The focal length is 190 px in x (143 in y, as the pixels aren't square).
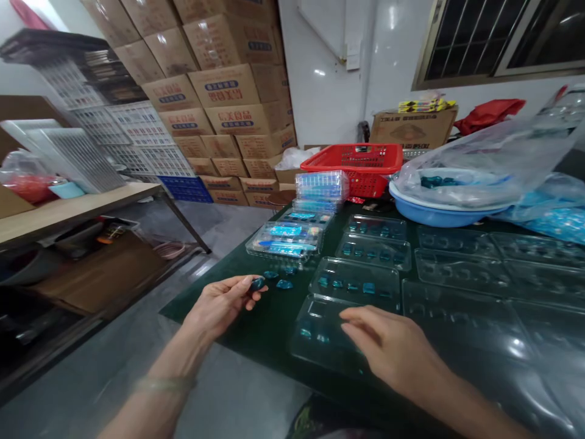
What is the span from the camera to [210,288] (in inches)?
11.58

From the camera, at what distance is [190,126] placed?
159.2cm

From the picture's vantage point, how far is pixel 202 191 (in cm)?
243.3

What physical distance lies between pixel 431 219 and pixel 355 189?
25.7 centimetres

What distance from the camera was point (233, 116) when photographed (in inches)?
53.83

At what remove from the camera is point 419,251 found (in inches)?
16.34

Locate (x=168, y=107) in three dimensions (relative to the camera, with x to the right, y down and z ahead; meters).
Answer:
(-0.962, -1.177, 1.538)

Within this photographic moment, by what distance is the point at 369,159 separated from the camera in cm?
112.6

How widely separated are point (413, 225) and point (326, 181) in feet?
0.95

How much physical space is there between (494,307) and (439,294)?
7.6cm

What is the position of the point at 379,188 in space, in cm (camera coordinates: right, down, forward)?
(30.5, -14.5, 64.7)

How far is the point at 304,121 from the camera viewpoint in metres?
1.86

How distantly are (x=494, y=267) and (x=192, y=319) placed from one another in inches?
20.85

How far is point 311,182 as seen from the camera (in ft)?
1.89

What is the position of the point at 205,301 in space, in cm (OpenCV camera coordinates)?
(-11.6, 14.6, 27.3)

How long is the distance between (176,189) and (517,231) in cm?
303.6

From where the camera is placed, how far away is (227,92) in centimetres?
122.0

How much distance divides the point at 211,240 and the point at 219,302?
64.68 inches
